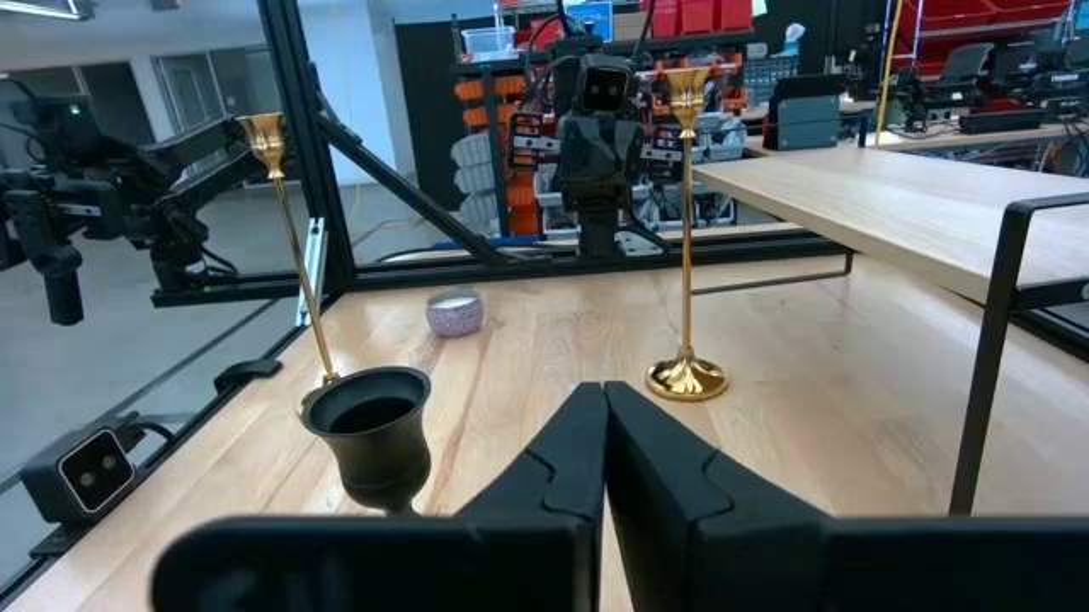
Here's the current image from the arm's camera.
the purple-patterned candle cup at (455, 306) est. width	58 mm.
the black cup at (364, 410) or the purple-patterned candle cup at (455, 306) in front	The black cup.
